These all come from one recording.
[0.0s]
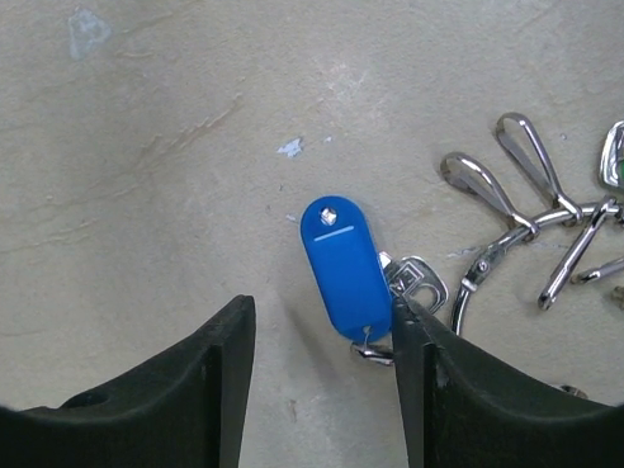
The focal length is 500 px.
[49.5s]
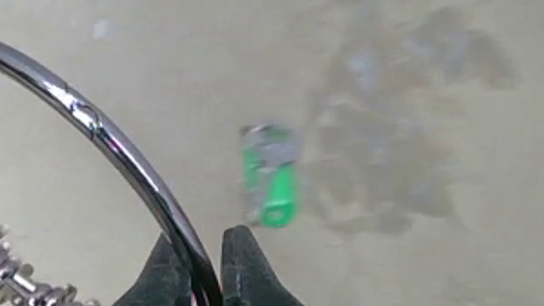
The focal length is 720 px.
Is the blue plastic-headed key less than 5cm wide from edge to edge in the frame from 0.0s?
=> yes
